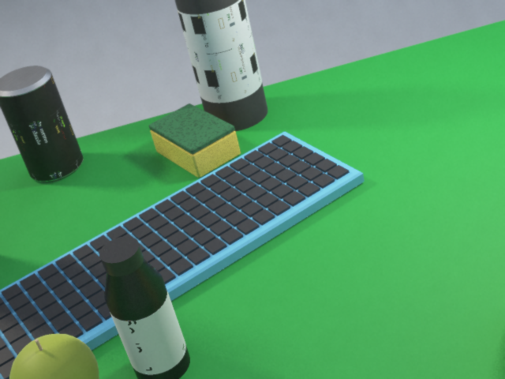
Report the depth value at the bottle at (143, 312).
588 millimetres

Report the depth value at the keyboard at (177, 241).
756 millimetres

Report the depth value at the sponge at (195, 140).
863 millimetres

Report the depth value at the can at (39, 123).
878 millimetres

Report the depth value at point (106, 236).
790 millimetres

Report the depth value at point (261, 38).
2624 millimetres

